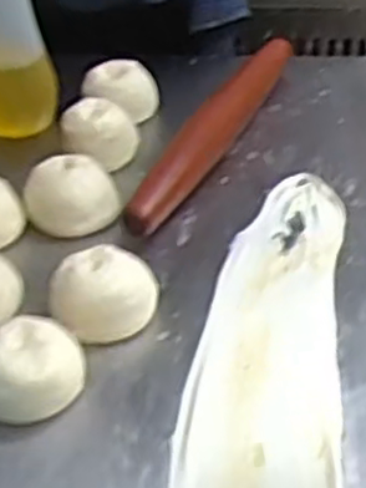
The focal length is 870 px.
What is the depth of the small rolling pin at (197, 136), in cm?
85.3
